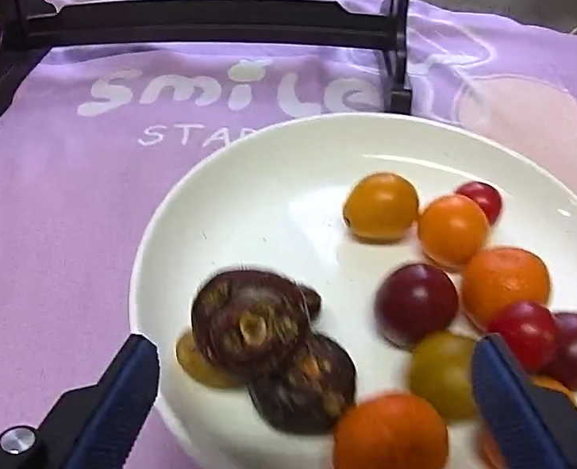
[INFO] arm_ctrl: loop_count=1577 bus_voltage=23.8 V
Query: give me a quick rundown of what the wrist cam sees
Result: A round, pale dish holds a mix of small round orange, red and dark items that look like fruit, plus a couple of wrinkled dark brown pieces. It sits on a purple printed cloth, with a black frame-like object behind it. Two dark gripper fingertips show at the lower left and right.
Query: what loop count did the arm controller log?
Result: 1577
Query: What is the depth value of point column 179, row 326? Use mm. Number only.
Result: 215
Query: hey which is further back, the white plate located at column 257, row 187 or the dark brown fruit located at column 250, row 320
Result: white plate
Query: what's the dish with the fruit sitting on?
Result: It's sitting on a purple cloth with white lettering.
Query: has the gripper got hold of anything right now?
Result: No, the fingers are open with nothing clearly gripped between them.
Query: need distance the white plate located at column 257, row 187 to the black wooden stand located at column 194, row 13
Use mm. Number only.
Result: 194
